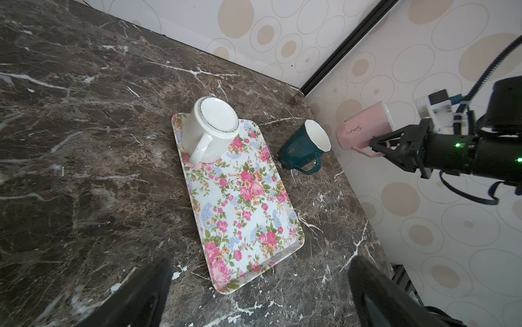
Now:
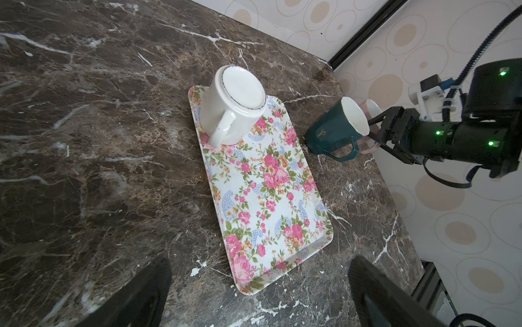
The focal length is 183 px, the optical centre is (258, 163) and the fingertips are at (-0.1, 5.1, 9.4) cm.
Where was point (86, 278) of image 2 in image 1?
[76, 282]
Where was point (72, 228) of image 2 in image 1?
[64, 238]
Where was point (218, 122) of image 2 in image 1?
[197, 143]
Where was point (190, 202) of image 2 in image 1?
[172, 214]
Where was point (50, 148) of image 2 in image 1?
[47, 170]
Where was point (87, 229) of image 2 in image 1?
[79, 239]
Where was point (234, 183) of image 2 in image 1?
[213, 196]
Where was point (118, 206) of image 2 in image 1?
[107, 219]
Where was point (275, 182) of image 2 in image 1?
[250, 195]
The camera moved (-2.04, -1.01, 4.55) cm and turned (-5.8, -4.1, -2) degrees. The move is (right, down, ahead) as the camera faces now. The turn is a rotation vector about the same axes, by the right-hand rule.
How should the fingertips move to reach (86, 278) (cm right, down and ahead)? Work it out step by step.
Match in image 1: (76, 282)
Lens distortion: small
Without the rotation = (76, 282) rotated by (5.8, 4.1, 2) degrees = (106, 246)
Disparity in y = 246 - 278 = -32 px
Pixels from centre = 246 - 163 = 83 px
Depth = (focal length × move down - pixels from centre × move ahead) / disparity = (183 × (-1.01) - 83 × 4.55) / (-32) = (-184.83 - 377.65) / (-32) = -562.48 / (-32) = 17.6 cm
Right of the camera ≈ -16.7 cm
Down from the camera ≈ 10.4 cm
From the fingertips = (right, down, depth) - fingertips = (-16.7, 10.4, 17.6) - (-0.1, 5.1, 9.4) = (-16.6, 5.3, 8.2) cm
Between the fingers? no
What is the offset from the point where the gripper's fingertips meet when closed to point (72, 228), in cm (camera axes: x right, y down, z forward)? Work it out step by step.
Match in image 1: (64, 238)
Lens distortion: small
Without the rotation = (64, 238) rotated by (5.8, 4.1, 2) degrees = (93, 207)
Disparity in x = 93 - 72 = 21 px
Pixels from centre = 93 - 258 = -165 px
Depth = (focal length × move right - pixels from centre × move ahead) / disparity = (183 × (-2.04) - (-165) × 4.55) / 21 = (-373.32 - (-750.75)) / 21 = 377.43 / 21 = 18.0 cm
Right of the camera ≈ -18.4 cm
Down from the camera ≈ 6.0 cm
From the fingertips = (right, down, depth) - fingertips = (-18.4, 6.0, 18.0) - (-0.1, 5.1, 9.4) = (-18.3, 0.9, 8.6) cm
Between the fingers? no
